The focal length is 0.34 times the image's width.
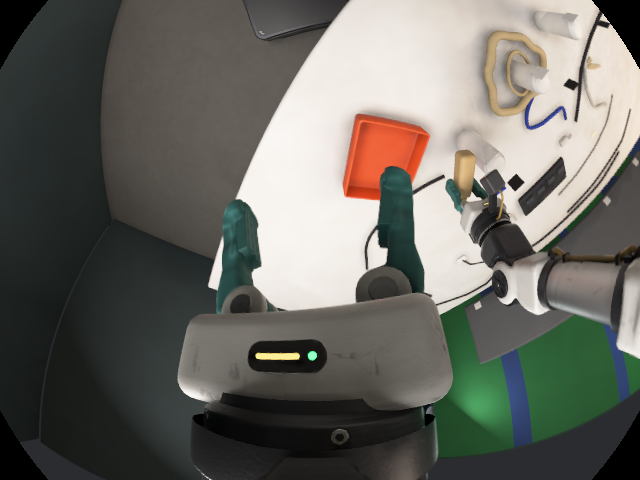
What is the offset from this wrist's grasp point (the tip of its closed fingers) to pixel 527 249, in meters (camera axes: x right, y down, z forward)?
(0.264, 0.036, 0.065)

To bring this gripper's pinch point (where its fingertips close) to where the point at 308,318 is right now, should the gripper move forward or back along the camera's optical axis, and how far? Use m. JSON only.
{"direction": "back", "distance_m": 0.071}

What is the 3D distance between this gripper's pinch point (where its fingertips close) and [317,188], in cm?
52.1

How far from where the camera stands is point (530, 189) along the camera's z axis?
1.858 feet

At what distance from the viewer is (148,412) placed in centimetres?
90.9

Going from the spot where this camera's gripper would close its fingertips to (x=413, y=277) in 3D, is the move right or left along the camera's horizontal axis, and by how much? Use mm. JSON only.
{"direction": "right", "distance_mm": 34}

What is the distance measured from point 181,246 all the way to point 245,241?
2291 millimetres

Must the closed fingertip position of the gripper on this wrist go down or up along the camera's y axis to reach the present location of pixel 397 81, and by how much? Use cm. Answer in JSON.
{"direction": "up", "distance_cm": 34.1}

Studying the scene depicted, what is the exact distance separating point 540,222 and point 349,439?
132.8 centimetres

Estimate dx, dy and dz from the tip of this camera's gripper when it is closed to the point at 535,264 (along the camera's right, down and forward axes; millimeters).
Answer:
(216, 49, 19)

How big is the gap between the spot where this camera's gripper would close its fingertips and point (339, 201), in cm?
55.4

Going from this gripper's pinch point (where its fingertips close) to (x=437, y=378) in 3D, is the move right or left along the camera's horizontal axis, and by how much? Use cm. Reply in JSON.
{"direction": "right", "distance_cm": 2.7}

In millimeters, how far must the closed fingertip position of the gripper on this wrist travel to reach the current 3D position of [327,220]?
603

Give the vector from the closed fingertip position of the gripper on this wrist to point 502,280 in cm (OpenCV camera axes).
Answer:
(22.3, 7.3, 7.5)

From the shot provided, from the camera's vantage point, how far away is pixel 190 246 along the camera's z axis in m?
1.92

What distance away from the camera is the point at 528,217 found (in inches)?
27.22

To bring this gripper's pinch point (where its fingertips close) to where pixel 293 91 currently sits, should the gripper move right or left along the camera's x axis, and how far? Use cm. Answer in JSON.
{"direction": "left", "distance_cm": 5.7}

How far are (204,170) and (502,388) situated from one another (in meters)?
3.29

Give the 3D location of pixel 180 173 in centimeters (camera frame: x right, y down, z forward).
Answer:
(-101.5, -48.4, 131.6)

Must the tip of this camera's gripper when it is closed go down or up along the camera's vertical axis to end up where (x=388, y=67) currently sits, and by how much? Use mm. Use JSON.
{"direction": "up", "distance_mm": 361}
